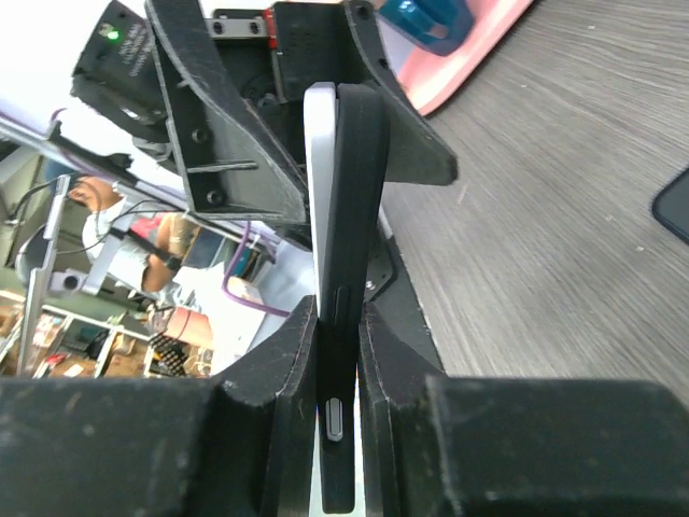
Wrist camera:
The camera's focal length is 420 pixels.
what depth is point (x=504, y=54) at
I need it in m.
0.485 meters
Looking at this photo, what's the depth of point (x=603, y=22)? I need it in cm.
37.3 centimeters
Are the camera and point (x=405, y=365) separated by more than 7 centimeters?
yes
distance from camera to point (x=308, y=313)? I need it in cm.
12.3 centimeters
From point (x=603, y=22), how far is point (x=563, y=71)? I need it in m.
0.048 meters
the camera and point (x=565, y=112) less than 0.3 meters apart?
no
